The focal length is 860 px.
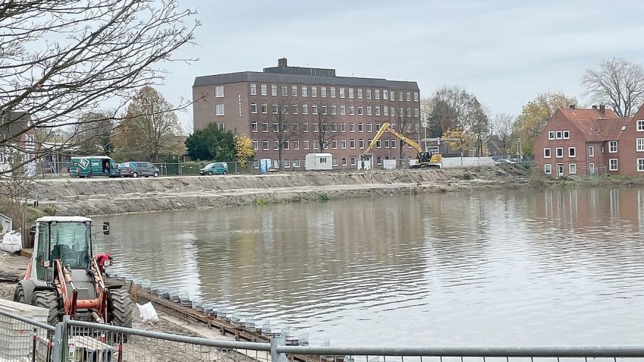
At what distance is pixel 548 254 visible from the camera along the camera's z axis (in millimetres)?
33540

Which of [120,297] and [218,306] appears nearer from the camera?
[120,297]

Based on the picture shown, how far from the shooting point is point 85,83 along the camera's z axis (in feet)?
29.9

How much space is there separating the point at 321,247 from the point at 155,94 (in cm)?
2775

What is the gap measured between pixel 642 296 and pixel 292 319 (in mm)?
9537

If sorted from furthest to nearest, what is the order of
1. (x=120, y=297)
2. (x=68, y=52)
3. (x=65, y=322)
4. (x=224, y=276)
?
(x=224, y=276)
(x=120, y=297)
(x=68, y=52)
(x=65, y=322)

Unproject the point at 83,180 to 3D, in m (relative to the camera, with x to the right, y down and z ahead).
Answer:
(-20.44, -0.06, 73.56)

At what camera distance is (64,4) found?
9.12m

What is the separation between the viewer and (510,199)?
75.4 metres

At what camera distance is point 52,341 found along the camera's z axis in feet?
26.1

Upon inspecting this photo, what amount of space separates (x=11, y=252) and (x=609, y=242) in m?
25.1

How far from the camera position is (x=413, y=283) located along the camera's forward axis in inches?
1060

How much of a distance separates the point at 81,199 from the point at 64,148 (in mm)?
59861

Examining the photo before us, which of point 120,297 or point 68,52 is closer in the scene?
point 68,52

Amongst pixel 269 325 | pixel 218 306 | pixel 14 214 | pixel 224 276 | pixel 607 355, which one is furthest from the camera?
pixel 14 214

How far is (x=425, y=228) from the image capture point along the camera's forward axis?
47.1m

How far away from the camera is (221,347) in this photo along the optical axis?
563 centimetres

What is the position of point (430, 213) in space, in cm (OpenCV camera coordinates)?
(748, 225, 5949)

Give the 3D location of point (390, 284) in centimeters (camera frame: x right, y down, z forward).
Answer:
(213, 324, 2687)

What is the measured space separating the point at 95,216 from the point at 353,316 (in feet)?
147

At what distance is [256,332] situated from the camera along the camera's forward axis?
60.1 feet

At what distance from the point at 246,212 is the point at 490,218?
838 inches
